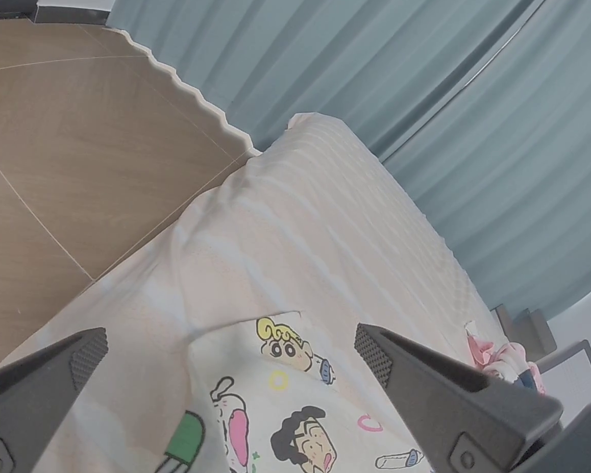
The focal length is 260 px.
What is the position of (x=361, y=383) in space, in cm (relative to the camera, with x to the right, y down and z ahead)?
(6.3, 13.1, 22.9)

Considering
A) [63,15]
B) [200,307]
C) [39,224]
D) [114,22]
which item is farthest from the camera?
[114,22]

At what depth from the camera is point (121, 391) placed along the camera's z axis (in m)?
0.103

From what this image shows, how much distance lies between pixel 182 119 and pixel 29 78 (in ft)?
2.112

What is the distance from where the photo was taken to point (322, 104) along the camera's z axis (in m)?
1.130

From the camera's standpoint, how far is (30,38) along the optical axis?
0.528 metres

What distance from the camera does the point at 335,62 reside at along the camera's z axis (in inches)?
39.92

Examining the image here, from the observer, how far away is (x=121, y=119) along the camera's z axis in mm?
734

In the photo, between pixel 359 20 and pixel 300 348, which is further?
pixel 359 20

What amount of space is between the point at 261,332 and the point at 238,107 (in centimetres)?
128.3

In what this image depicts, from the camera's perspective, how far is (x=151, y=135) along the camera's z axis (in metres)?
0.809

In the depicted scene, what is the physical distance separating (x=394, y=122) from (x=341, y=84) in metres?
0.286

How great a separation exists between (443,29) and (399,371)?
1.294m

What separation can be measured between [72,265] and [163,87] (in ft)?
3.297

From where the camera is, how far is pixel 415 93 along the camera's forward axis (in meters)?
1.016

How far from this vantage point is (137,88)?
88.8cm

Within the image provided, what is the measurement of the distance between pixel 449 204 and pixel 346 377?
128.5 cm

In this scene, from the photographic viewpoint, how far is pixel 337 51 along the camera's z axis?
98.4 centimetres

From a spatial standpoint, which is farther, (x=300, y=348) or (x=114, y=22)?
(x=114, y=22)

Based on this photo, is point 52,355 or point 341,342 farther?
point 341,342

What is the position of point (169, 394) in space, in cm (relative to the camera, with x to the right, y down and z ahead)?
(-6.0, 8.4, 11.6)

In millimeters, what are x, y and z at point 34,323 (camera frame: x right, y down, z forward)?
(-455, 182, 325)

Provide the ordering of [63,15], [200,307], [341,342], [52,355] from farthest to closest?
1. [63,15]
2. [341,342]
3. [200,307]
4. [52,355]
